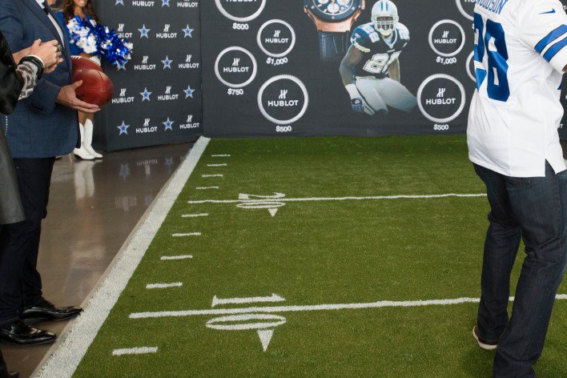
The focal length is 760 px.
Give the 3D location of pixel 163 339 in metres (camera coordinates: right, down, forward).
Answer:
(-0.52, 0.66, 3.36)

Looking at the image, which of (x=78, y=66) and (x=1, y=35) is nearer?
(x=1, y=35)

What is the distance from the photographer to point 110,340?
3365 millimetres

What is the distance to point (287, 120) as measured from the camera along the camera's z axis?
31.3ft

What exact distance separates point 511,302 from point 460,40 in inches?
252

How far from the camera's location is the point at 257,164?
7.78m

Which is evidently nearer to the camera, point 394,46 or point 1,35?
point 1,35

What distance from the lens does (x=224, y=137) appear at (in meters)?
9.55

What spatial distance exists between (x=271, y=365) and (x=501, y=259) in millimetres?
1013

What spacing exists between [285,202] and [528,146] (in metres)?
3.57

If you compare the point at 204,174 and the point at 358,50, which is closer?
the point at 204,174

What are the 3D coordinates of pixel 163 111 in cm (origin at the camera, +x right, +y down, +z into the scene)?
(-143, -93, 912)

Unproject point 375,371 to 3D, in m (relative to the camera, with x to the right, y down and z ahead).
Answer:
(0.36, 0.71, 2.97)

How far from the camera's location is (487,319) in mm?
3122

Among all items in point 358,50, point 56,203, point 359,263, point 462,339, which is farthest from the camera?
point 358,50

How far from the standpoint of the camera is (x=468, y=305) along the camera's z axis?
364 cm

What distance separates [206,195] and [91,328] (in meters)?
2.90

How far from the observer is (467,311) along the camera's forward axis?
11.7 ft

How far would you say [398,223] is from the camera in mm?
5296

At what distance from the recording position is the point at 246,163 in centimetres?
783

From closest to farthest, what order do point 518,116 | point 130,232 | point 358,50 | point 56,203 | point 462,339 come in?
point 518,116, point 462,339, point 130,232, point 56,203, point 358,50

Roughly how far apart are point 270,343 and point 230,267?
1125mm

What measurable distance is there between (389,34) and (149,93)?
10.0ft
